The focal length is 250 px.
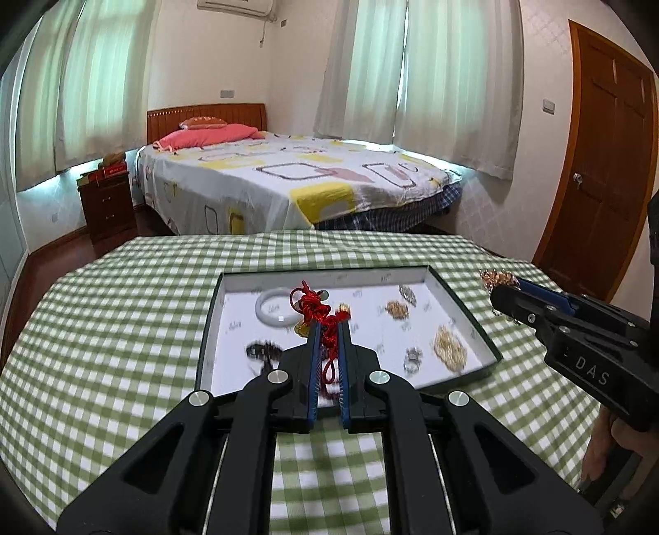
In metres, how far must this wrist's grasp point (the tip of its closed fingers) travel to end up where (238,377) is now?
0.162

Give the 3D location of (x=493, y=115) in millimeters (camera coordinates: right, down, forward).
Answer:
(1022, -941, 1133)

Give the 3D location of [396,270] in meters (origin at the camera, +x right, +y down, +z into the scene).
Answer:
(0.105, 0.007, 0.392)

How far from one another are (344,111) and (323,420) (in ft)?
6.906

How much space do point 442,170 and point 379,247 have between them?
4.000 feet

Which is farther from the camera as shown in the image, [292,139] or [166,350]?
[292,139]

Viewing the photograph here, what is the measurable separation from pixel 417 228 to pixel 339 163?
0.520 m

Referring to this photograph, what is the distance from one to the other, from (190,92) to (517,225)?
9.804ft

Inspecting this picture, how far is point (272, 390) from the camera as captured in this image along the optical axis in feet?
0.226

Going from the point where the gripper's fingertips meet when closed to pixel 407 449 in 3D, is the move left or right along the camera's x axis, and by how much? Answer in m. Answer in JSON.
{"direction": "right", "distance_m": 0.018}

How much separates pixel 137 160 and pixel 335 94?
1755mm

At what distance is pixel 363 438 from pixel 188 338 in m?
0.228

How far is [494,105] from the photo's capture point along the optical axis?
109.9cm

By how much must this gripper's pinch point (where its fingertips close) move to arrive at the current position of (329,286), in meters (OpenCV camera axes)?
(-0.001, -0.005, 0.246)

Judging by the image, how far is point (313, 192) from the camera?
0.596m

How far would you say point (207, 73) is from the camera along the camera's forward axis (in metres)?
1.754

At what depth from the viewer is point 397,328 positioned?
1.048 feet

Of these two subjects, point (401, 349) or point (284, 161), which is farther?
point (284, 161)

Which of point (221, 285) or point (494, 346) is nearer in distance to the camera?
point (494, 346)

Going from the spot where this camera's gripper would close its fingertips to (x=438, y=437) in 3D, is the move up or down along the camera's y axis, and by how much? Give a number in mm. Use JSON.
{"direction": "down", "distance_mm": 17}

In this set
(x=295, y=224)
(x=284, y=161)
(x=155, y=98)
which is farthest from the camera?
(x=155, y=98)

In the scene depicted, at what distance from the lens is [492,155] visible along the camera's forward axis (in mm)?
1256

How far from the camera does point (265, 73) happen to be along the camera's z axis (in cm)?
221.6

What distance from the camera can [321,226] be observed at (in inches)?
25.31

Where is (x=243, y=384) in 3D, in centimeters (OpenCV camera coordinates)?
(-8.8, 12.1, 22.8)

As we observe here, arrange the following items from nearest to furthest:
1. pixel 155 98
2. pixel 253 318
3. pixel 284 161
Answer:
1. pixel 253 318
2. pixel 284 161
3. pixel 155 98

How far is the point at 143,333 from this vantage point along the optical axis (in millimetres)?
258
